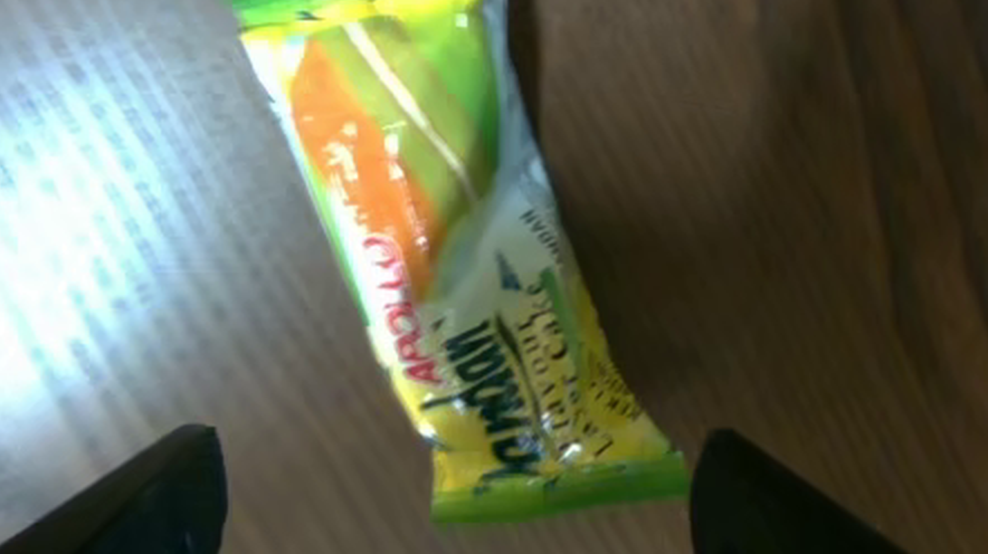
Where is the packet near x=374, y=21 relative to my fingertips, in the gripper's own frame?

Left by 1.3 centimeters, up by 4.5 centimeters, forward by 6.1 centimeters

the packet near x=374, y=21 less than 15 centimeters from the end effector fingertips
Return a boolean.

True

